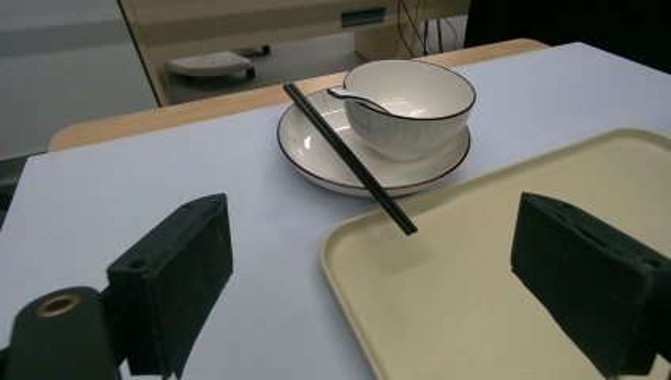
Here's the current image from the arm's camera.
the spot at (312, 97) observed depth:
38 cm
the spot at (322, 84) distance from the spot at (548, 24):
98 cm
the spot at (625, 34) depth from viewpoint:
89 cm
